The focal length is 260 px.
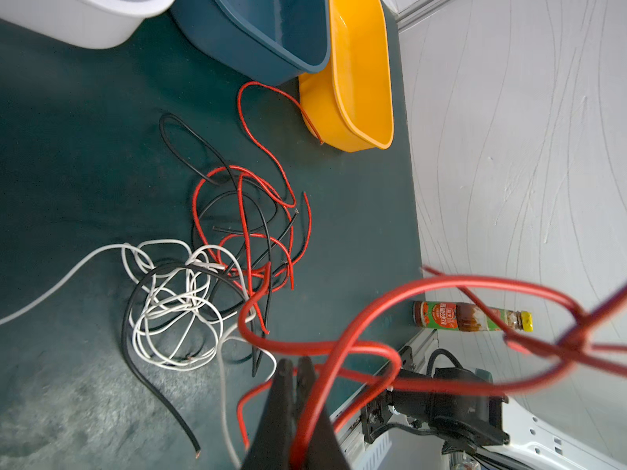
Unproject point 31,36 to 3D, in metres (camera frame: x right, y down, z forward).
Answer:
(-0.170, -0.112, 0.140)

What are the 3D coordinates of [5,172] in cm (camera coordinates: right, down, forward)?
(-17.1, -3.2, 13.0)

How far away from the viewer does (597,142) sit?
20.99 inches

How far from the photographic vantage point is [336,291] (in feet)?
1.238

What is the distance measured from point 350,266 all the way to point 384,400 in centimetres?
20.6

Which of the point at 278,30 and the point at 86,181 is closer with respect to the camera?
the point at 86,181

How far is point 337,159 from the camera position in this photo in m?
0.405

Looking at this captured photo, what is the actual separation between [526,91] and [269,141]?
1.982 ft

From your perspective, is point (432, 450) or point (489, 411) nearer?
point (489, 411)

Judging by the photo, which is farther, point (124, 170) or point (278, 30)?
point (278, 30)

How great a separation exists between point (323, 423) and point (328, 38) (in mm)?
324

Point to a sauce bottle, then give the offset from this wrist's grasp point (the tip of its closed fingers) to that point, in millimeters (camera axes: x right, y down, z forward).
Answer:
(468, 317), offset (298, 97, 436)

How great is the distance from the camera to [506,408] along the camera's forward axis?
0.384m

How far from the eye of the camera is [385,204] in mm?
533

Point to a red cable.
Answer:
[325,347]

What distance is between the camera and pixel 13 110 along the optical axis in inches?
5.24

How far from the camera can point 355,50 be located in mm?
446

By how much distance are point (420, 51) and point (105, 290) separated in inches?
32.87

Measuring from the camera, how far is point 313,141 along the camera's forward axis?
36.0 cm
